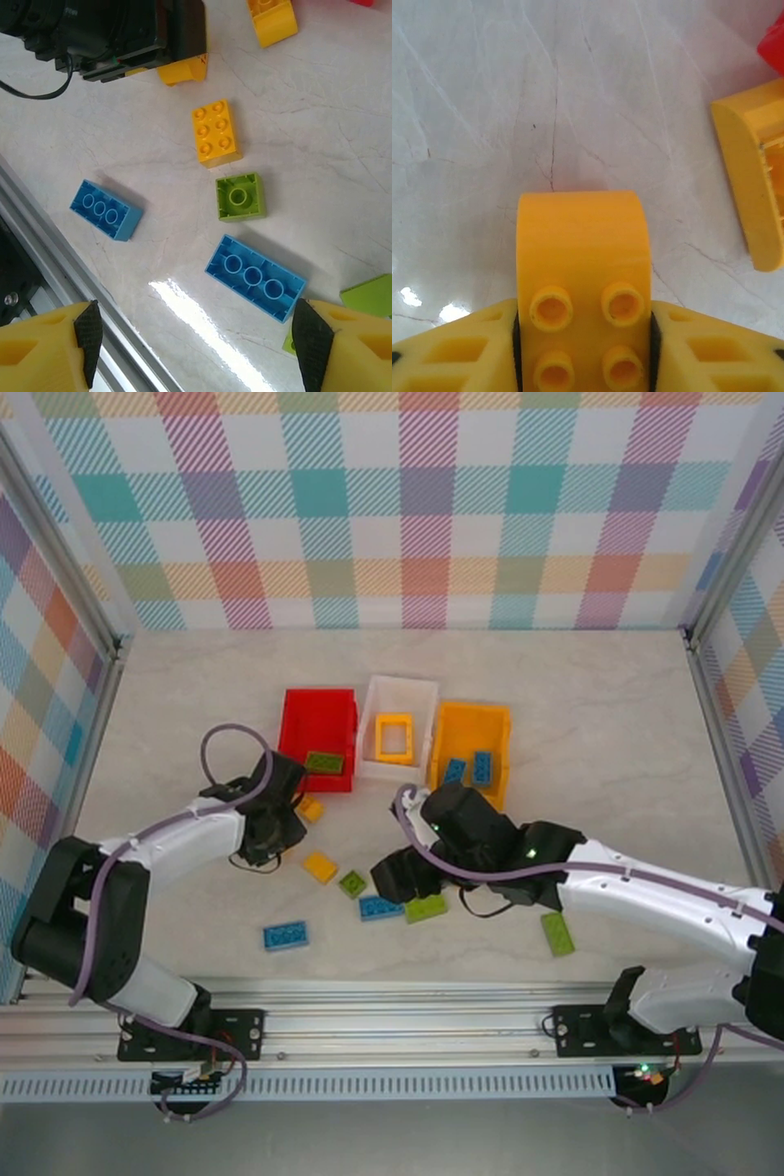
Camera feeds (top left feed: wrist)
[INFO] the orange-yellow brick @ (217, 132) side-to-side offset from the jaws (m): right 0.019
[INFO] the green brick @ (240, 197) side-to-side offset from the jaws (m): right 0.035
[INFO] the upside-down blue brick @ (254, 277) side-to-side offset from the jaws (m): right 0.042
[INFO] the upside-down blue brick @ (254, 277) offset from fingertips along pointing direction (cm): 10.7
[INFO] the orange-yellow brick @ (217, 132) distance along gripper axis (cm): 18.5
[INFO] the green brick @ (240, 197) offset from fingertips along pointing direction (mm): 149
